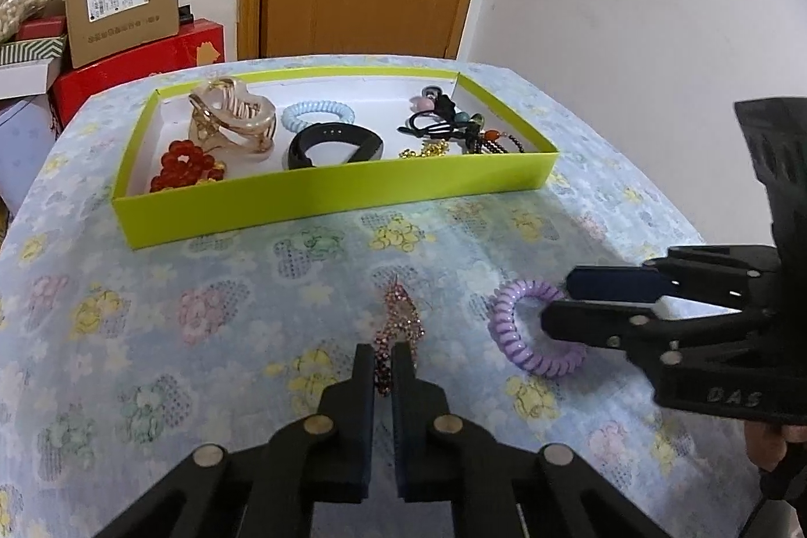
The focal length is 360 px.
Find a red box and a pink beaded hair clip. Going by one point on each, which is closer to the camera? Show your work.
Red box: at (199, 41), depth: about 59.2 cm
Pink beaded hair clip: at (403, 324), depth: about 15.1 cm
Compare the depths: 15.1 < 59.2
Closer: pink beaded hair clip
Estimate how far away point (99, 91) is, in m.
0.49
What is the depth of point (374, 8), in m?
0.94
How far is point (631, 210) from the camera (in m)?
0.26
